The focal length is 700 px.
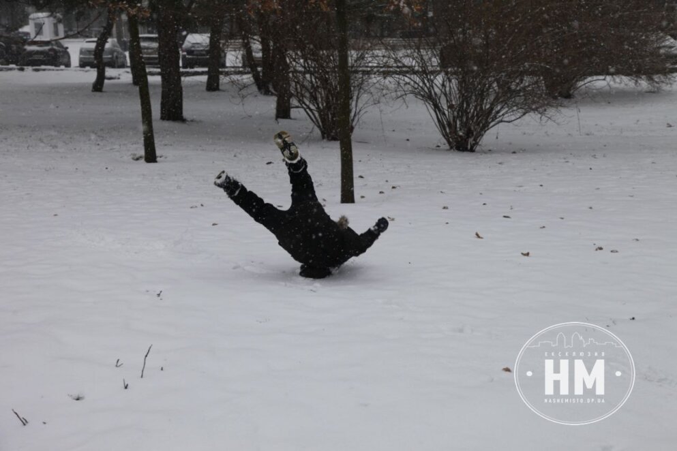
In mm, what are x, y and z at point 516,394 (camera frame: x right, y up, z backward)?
(1066, -1011, -4223)

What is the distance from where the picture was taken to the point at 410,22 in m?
11.0

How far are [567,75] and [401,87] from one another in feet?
16.0

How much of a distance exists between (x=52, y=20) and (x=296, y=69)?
4872cm

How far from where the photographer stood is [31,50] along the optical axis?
35.1 meters

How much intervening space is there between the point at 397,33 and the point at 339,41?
7643 mm

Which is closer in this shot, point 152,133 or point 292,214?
point 292,214

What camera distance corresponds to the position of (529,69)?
49.9ft

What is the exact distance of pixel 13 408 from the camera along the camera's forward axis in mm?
3994

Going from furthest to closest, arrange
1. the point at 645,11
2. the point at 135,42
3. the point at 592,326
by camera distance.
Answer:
the point at 645,11
the point at 135,42
the point at 592,326

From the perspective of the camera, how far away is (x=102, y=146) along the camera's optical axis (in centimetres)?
1552

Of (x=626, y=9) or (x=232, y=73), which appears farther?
(x=626, y=9)

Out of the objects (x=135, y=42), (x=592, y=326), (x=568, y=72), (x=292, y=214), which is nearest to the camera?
(x=592, y=326)

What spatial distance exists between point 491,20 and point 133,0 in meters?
7.28

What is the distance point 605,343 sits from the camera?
4.98 meters

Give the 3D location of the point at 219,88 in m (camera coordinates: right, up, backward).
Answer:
(-4.74, 5.49, -28.16)

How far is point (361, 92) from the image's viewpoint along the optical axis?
18.0 meters

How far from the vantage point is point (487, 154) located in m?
16.1

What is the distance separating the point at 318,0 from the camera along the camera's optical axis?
34.8 feet

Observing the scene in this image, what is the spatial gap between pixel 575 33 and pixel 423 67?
440 cm

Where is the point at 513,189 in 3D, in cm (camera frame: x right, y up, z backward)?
(287, 59, -1156)

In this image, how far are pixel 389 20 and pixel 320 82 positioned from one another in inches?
126

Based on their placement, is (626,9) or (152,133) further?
(626,9)
